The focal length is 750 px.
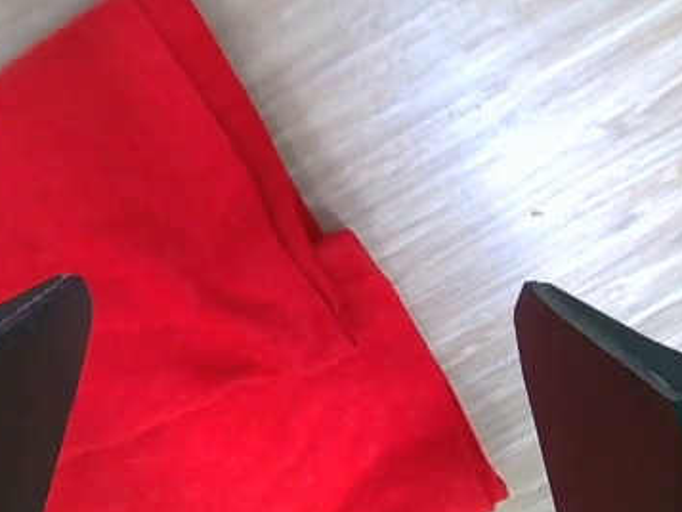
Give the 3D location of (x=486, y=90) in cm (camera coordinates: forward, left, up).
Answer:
(24.2, -4.7, 5.4)

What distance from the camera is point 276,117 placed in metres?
0.237

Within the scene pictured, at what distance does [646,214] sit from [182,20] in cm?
16.9

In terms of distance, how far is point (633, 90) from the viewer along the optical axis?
24.8 centimetres

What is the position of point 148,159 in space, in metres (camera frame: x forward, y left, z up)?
(0.235, 0.062, 0.031)

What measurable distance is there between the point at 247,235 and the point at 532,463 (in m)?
0.136

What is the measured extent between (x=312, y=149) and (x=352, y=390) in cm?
8.6

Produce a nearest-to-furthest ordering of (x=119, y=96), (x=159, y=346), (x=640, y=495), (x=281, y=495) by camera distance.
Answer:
(x=640, y=495) → (x=119, y=96) → (x=159, y=346) → (x=281, y=495)

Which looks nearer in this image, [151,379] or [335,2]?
[335,2]

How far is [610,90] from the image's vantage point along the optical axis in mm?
247

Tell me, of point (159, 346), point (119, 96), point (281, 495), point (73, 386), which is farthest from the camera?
point (281, 495)

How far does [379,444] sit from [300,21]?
0.489 feet

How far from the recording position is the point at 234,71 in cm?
23.0

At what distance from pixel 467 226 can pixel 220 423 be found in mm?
110

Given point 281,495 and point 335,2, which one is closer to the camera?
point 335,2

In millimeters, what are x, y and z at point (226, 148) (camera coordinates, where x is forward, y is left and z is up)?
(237, 37, 35)

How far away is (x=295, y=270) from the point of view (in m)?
0.251

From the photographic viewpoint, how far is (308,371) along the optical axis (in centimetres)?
26.2

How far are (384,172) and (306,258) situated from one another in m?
0.039

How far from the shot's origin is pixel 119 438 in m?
0.262

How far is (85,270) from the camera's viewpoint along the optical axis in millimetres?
244

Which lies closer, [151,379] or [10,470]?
[10,470]

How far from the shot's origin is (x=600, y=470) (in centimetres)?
11.2
